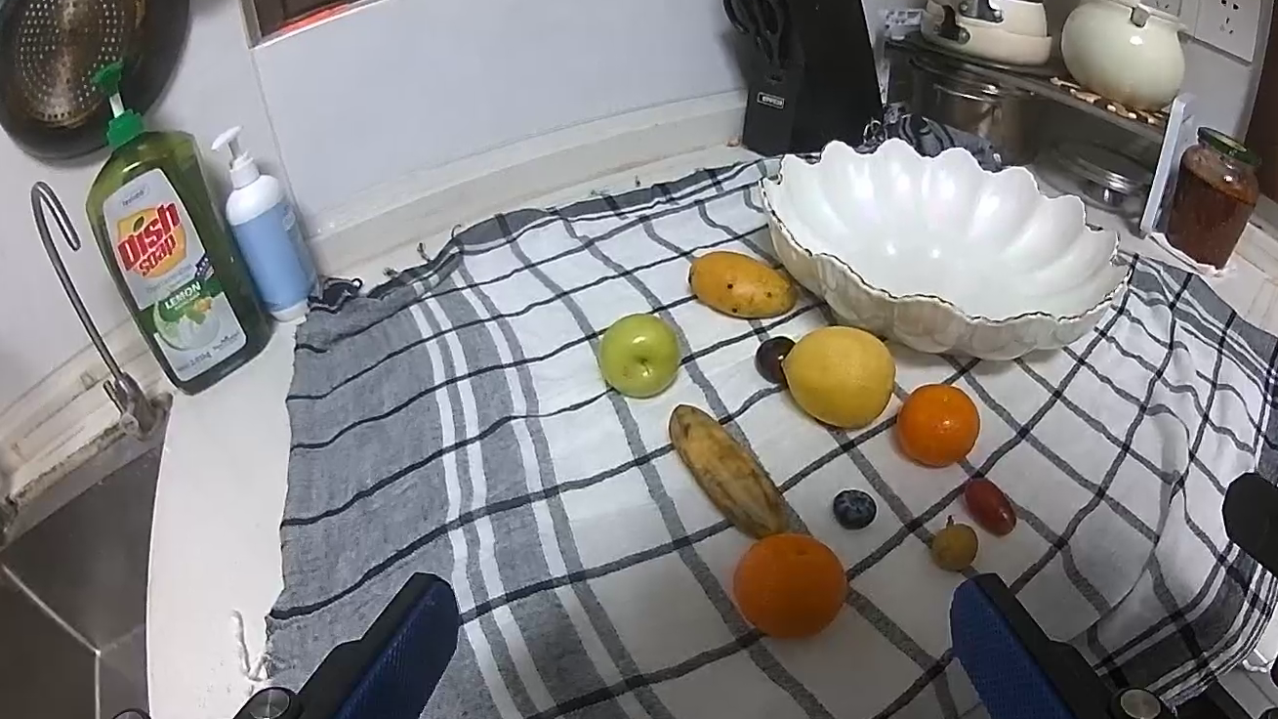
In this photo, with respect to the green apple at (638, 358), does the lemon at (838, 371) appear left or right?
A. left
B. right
B
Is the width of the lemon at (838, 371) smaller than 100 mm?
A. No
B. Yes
B
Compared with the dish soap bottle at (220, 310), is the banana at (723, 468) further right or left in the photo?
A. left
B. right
B
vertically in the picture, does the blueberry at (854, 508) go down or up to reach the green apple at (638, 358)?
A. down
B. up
B
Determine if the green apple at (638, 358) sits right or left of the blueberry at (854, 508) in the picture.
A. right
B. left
B
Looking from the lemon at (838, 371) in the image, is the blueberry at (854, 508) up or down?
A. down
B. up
A
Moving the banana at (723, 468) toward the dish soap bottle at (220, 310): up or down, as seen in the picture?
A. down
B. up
B
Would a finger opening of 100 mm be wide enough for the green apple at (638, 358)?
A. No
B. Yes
B
